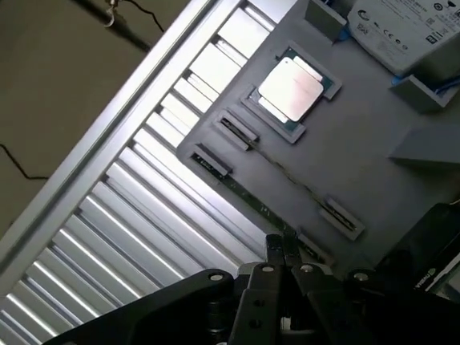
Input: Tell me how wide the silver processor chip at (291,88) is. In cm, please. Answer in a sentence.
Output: Measured across, the silver processor chip at (291,88) comes to 4.2 centimetres.
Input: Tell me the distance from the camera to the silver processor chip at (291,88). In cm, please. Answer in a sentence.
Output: The camera is separated from the silver processor chip at (291,88) by 25.4 centimetres.
